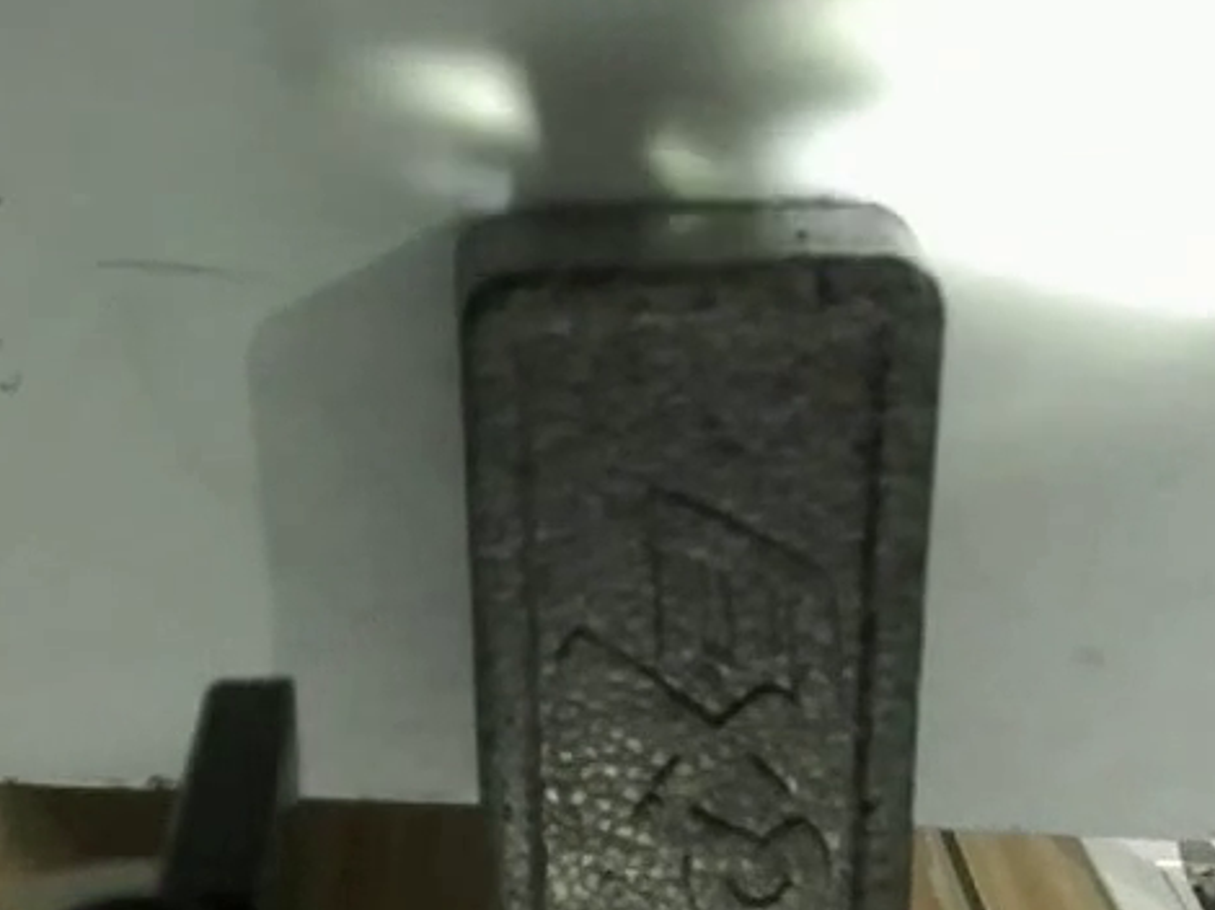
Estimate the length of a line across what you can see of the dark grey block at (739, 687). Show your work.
Actual span ~ 4.7 cm
Edges: (479, 691), (916, 685)
Span in the image = sqrt((916 - 479)**2 + (691 - 685)**2) = 437 px
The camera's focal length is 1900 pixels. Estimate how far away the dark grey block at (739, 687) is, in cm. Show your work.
Distance from the camera = focal length * actual span / span in the image = 1900 * 4.7 / 437 = 20.4 cm
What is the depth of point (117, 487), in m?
0.236
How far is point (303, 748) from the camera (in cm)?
24.5
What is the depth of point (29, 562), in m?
0.240
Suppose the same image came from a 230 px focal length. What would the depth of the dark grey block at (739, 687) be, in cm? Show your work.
Distance from the camera = focal length * actual span / span in the image = 230 * 4.7 / 437 = 2.5 cm
